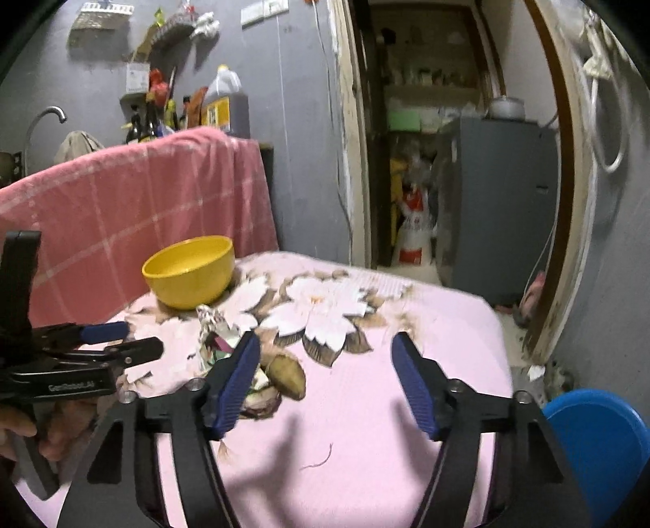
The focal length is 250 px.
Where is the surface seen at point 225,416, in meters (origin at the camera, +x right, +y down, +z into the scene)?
(-0.031, 0.046, 0.066)

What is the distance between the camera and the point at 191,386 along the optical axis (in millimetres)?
70

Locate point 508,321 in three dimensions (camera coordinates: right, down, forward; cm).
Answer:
(83.2, 22.7, 87.1)

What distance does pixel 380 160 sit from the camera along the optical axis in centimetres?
128.6

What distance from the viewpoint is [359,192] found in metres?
0.628

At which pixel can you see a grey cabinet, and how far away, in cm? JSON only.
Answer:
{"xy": [500, 195], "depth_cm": 76.2}

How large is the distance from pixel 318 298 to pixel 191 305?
0.163 metres

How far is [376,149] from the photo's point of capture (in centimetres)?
125.8

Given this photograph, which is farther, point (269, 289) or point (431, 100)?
point (431, 100)

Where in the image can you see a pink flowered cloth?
(406, 325)

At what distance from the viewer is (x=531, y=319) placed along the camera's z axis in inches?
30.18

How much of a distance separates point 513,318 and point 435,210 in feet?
2.615

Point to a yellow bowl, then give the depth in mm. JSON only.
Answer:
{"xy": [191, 272], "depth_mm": 257}

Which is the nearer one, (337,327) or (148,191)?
(337,327)

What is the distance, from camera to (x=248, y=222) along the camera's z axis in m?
0.552

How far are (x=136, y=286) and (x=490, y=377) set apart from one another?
452mm

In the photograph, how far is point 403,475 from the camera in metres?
0.097

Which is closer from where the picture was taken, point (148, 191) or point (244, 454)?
point (244, 454)

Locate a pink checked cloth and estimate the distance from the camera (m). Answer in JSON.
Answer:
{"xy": [142, 203], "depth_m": 0.303}

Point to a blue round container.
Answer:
(597, 439)

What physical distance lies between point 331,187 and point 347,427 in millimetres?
599

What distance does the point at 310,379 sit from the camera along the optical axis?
0.592 feet
